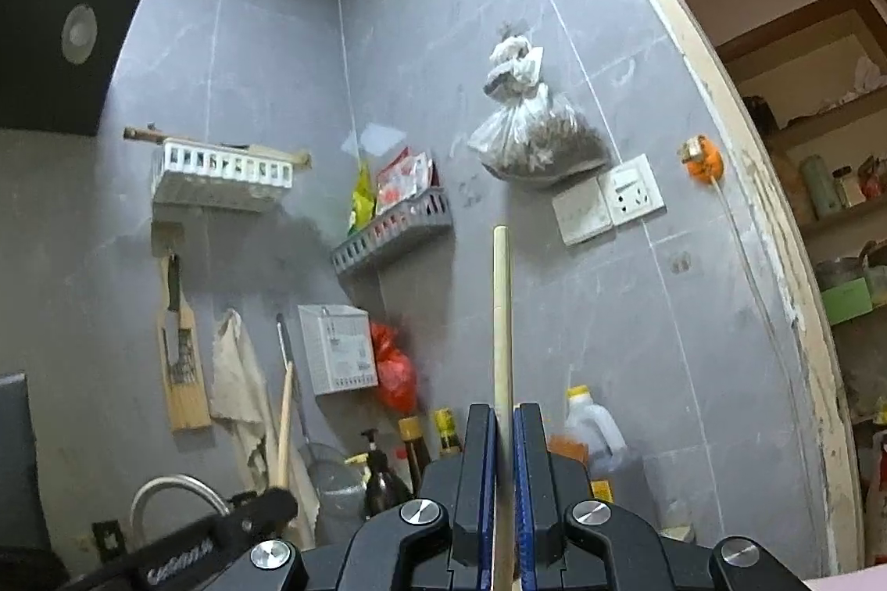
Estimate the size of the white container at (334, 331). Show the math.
True size ≈ 15.4 cm
Edge pixels: (332, 305), (345, 390)
Apparent size = √((345 − 332)² + (390 − 305)²) = 86 px
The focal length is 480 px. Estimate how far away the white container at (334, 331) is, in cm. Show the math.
Depth = focal length × true size ÷ apparent size = 480 × 15.4 ÷ 86 = 86.0 cm
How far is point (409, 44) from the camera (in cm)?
100.0
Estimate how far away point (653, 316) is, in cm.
66.6
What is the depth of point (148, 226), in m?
0.656
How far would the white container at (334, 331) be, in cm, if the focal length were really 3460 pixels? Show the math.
Depth = focal length × true size ÷ apparent size = 3460 × 15.4 ÷ 86 = 619.6 cm
